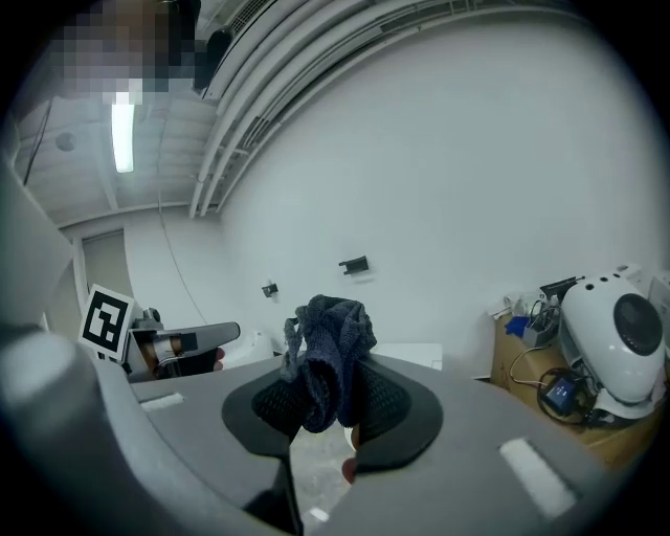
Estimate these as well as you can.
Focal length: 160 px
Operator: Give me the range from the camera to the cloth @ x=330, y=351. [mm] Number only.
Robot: 82
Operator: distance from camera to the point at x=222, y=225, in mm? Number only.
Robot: 2196
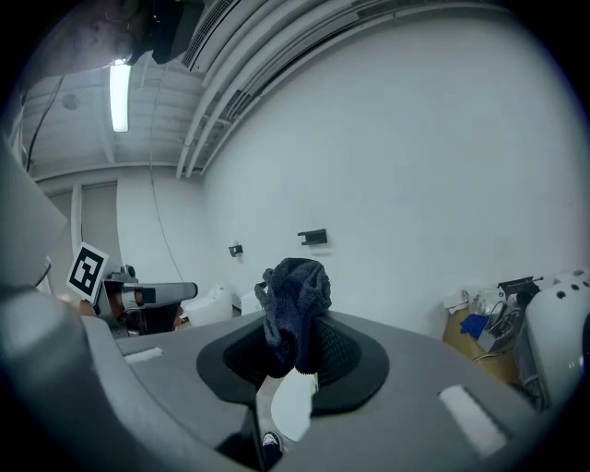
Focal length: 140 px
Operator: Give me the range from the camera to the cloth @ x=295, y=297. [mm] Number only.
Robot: 91
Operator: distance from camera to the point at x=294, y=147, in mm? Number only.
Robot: 915
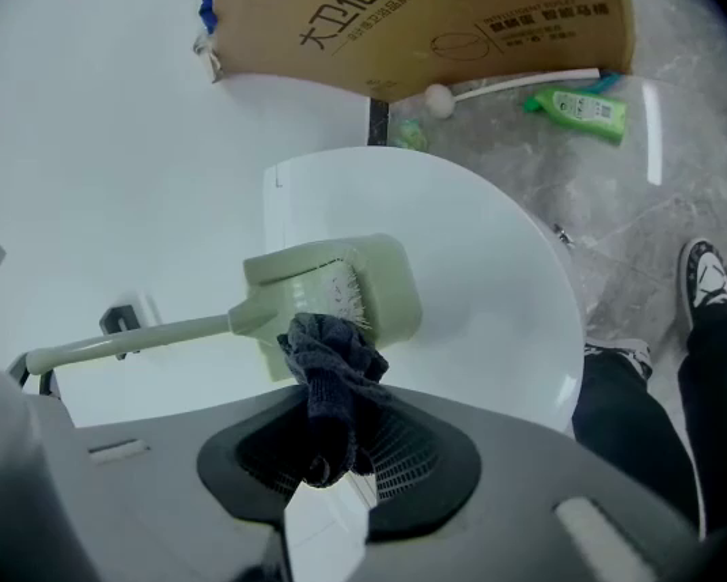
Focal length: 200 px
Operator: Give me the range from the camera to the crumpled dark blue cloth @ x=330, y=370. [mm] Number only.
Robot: 88
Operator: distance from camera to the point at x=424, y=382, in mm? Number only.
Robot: 166
